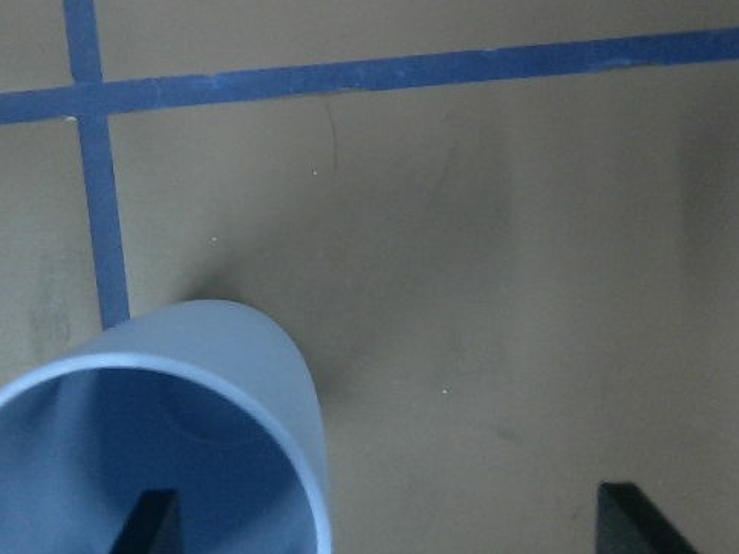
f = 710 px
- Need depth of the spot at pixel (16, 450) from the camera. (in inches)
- 6.3 inches
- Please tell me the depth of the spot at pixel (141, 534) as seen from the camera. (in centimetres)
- 12.6 centimetres
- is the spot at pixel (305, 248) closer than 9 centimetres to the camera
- no
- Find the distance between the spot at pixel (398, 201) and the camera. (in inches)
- 9.1 inches
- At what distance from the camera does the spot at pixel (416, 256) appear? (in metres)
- 0.234 metres
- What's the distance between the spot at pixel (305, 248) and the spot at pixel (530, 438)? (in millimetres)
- 100 millimetres
